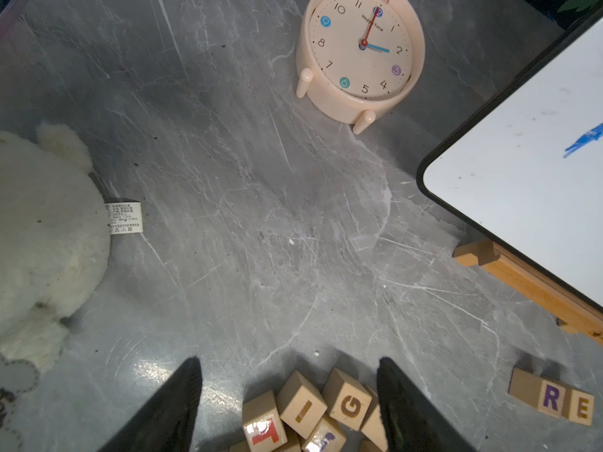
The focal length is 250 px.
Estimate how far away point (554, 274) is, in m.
0.231
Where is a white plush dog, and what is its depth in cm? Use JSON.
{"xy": [25, 212], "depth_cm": 13.4}
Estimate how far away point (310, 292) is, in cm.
24.8
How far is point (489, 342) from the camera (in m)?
0.280
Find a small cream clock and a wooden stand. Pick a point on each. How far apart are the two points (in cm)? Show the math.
Small cream clock: pixel (361, 44), depth ≈ 24.0 cm
Wooden stand: pixel (484, 253), depth ≈ 23.4 cm
Difference across the image ≈ 21.7 cm
Depth difference = 24.0 - 23.4 = 0.6 cm
Distance = √(difference across the image² + depth difference²) = √(21.7² + 0.6²) = 21.7 cm
